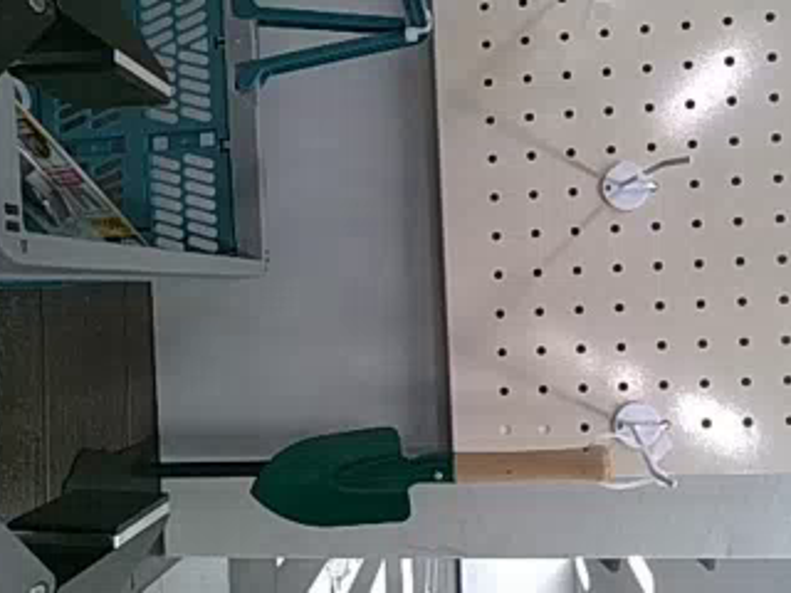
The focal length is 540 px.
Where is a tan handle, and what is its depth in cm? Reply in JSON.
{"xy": [564, 463], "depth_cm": 30.4}
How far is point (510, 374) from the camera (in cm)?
39.9
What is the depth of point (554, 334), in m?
0.396
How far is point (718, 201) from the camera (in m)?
0.384
